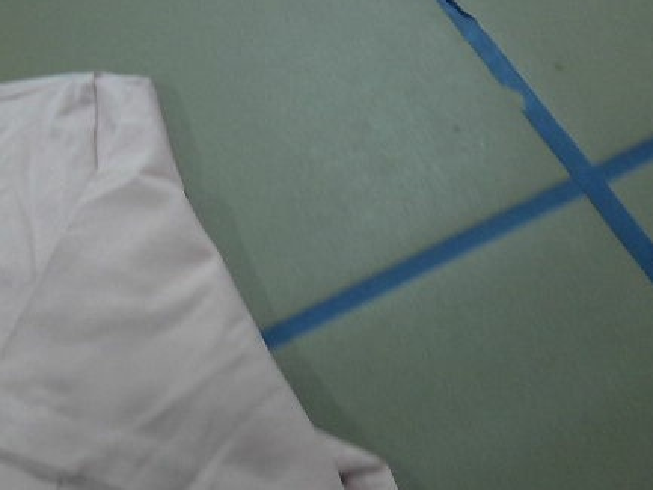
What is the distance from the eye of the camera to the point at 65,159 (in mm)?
353

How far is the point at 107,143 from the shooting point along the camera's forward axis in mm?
350

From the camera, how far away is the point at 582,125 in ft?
1.016

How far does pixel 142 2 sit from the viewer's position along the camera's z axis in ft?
1.331

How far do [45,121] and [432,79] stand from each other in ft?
0.662

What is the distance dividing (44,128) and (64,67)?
0.046 meters

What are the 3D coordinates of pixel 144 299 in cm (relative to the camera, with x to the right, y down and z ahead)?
(-8.0, 2.4, 30.6)

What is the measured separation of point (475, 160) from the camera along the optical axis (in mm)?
312

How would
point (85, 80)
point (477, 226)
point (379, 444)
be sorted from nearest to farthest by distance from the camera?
point (379, 444) < point (477, 226) < point (85, 80)

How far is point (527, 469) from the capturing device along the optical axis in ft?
0.807

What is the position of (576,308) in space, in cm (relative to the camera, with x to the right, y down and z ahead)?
(9.7, 2.5, 27.1)

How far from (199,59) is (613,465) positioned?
10.90 inches

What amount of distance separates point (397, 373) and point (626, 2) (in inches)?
8.32

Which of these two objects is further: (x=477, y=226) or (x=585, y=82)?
(x=585, y=82)

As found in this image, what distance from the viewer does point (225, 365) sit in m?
0.284

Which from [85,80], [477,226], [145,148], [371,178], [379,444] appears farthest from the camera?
[85,80]

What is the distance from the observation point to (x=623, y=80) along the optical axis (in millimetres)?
317

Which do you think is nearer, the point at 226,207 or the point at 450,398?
the point at 450,398

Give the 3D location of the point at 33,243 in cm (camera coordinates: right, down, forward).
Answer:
(-14.0, -0.1, 33.3)

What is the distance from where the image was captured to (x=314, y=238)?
0.308 meters

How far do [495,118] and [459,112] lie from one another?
17 millimetres

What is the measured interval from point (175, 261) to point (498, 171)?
148mm

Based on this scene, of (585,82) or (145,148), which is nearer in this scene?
(585,82)
